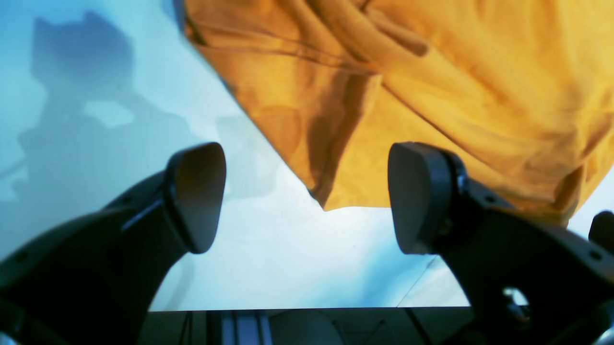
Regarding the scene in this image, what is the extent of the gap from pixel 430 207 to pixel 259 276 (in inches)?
8.88

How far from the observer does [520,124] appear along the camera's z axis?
25.9cm

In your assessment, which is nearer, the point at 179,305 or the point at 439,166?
the point at 439,166

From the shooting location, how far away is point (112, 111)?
15.5cm

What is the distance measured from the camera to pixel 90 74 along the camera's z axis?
144 mm

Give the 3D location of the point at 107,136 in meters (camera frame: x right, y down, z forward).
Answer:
(-0.128, -0.024, 0.161)

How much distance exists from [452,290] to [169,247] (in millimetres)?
434

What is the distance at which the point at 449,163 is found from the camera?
74 mm

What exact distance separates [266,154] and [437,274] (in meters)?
0.308

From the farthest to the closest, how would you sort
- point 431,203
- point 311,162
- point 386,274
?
point 386,274, point 311,162, point 431,203

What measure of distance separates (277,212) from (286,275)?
8.5 cm

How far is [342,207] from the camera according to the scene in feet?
0.791

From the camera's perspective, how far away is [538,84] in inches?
9.40

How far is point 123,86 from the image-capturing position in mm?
150

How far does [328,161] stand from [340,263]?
0.139 metres

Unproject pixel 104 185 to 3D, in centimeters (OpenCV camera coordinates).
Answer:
(-14.0, 0.7, 17.5)

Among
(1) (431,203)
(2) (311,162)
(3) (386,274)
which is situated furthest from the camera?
(3) (386,274)

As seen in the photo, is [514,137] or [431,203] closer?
[431,203]

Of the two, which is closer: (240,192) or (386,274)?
(240,192)

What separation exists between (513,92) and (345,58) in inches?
6.67

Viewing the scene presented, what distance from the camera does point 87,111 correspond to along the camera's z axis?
0.152 meters

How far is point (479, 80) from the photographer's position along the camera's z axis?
213 mm

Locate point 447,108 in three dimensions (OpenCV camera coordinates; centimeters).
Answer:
(11.5, -5.7, 22.1)
